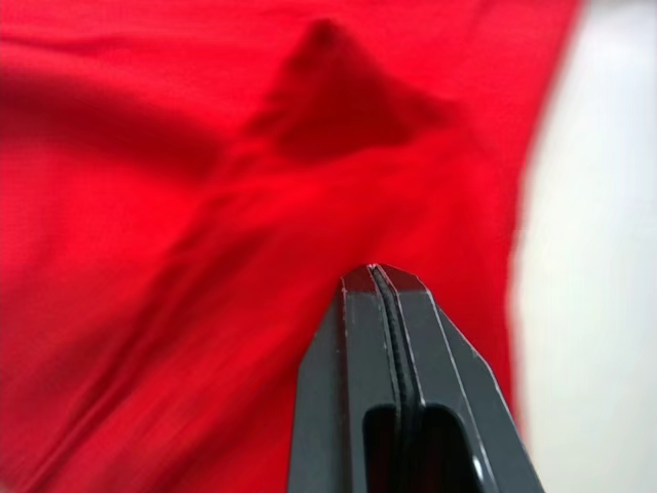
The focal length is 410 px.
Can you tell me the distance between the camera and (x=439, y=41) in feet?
0.512

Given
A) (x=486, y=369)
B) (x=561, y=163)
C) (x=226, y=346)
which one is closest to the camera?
(x=486, y=369)

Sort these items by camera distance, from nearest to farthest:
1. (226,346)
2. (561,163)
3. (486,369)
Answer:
1. (486,369)
2. (226,346)
3. (561,163)

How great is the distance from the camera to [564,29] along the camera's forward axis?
6.72 inches

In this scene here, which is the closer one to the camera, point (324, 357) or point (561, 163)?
point (324, 357)

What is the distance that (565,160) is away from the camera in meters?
0.138

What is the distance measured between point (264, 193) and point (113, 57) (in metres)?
0.098

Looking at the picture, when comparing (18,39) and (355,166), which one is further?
(18,39)

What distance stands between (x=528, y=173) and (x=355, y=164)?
0.061 metres

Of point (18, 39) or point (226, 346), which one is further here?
point (18, 39)

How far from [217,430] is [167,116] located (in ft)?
0.309

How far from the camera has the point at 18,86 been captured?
13.9cm

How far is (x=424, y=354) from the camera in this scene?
0.062 meters

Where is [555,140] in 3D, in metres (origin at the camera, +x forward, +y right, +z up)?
(0.141, 0.080, 0.037)

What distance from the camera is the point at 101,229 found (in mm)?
112

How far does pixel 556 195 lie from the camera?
0.130 m

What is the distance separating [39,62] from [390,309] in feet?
0.508

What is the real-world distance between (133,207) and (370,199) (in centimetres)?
6.7

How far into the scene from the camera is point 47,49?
0.497ft

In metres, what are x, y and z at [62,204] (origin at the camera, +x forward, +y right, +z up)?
(0.120, -0.080, 0.012)

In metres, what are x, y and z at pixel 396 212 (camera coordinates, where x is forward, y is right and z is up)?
(0.109, 0.018, 0.009)

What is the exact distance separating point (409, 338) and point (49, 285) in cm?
9.3

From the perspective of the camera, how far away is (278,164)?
0.109 metres
